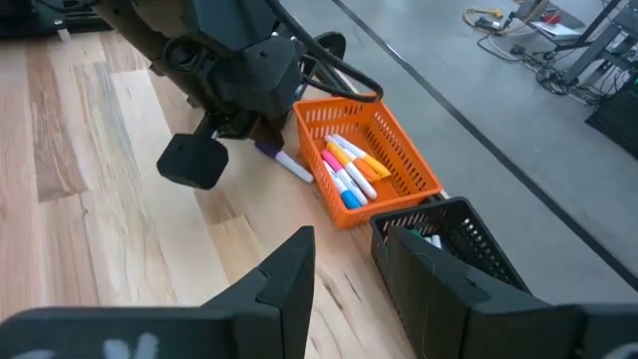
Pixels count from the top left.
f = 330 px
To touch the black bin at 469,239, the robot must shift its gripper 138 millimetres to the right, 113 millimetres down and 186 millimetres forward.
